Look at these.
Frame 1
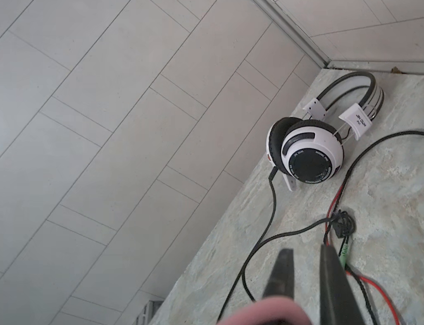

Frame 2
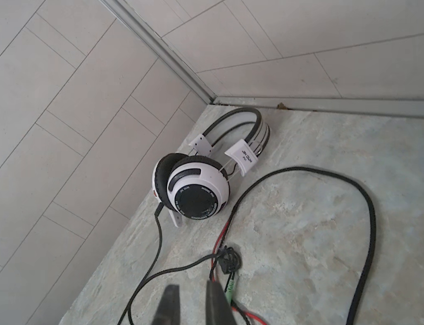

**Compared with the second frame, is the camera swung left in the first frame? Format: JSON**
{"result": "yes"}

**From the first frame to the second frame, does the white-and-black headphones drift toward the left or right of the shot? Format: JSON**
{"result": "left"}

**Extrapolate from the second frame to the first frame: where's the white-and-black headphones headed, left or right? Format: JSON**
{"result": "right"}

